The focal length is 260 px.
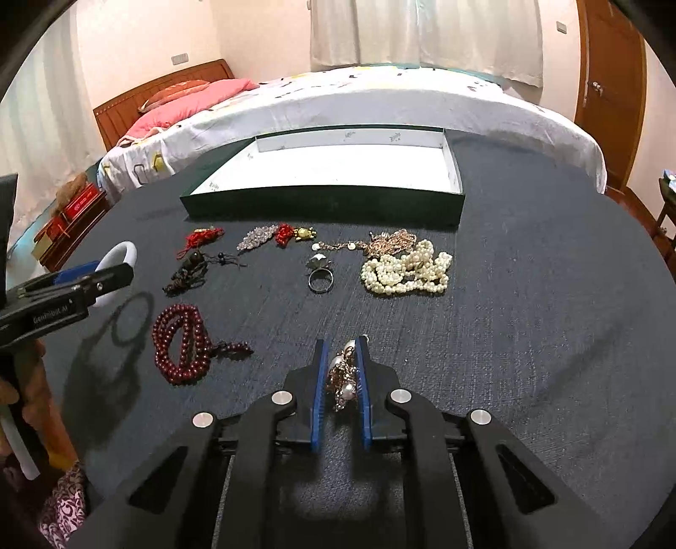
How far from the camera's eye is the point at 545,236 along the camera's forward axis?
20.0 cm

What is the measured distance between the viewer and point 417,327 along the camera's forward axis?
6.30 inches

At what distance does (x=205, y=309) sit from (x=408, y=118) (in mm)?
524

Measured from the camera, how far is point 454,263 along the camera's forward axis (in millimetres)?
191

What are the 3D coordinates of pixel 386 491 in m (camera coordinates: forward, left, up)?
(0.099, -0.023, -0.106)

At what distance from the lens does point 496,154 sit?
1.141ft

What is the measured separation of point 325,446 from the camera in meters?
0.120

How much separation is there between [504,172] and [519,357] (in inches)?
11.42

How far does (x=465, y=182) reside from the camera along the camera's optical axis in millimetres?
276

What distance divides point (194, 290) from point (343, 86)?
2.163 feet

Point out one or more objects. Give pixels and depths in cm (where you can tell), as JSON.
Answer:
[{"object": "ring", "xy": [320, 279]}, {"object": "open green box", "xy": [321, 207], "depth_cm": 24.1}, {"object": "pearl brooch", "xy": [344, 376], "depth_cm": 12.2}, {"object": "rose-gold chain", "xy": [389, 243]}, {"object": "gold turtle", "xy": [305, 234], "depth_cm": 22.8}, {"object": "red knotted charm", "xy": [203, 237], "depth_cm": 24.9}]

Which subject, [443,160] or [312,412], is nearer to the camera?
[312,412]

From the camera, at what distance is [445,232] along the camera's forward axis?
21.7 cm

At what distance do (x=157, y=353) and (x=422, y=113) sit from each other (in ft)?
1.937

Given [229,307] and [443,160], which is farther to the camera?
[443,160]

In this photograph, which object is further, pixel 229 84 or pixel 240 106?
pixel 229 84

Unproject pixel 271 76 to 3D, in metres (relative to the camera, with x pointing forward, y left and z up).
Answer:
(1.585, 0.578, 1.711)

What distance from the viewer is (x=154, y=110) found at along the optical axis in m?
0.901
